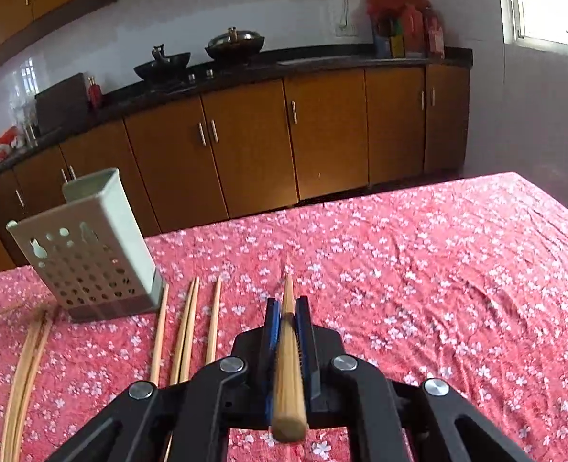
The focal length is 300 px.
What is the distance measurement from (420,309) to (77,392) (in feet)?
1.12

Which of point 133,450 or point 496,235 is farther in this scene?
point 496,235

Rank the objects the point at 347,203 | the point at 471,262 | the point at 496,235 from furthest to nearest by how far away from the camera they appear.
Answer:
the point at 347,203
the point at 496,235
the point at 471,262

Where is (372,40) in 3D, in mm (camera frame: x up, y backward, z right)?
(1336, -1693, 613)

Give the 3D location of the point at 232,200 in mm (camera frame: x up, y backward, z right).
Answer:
(156, -1508, -268)

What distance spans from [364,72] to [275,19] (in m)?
0.75

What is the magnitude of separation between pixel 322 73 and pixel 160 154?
2.824ft

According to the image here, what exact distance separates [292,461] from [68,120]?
6.884 feet

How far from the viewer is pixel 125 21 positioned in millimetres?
1292

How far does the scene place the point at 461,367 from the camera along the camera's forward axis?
0.614ft

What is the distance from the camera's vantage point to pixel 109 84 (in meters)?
1.48

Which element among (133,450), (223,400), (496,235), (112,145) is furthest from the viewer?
(112,145)

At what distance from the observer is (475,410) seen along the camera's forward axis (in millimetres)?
53

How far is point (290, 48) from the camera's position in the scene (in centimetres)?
163.7

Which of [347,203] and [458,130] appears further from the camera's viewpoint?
[458,130]

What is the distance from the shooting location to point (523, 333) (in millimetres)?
193

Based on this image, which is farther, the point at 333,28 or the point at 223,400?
the point at 333,28

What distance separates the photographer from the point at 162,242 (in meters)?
0.40

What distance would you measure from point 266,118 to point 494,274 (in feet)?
4.07

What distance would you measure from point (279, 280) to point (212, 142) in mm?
1162

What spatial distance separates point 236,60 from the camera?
1.34 metres

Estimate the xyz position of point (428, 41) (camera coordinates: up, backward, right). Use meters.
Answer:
(1.153, -1.363, 0.873)

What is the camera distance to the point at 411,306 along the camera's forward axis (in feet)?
0.83
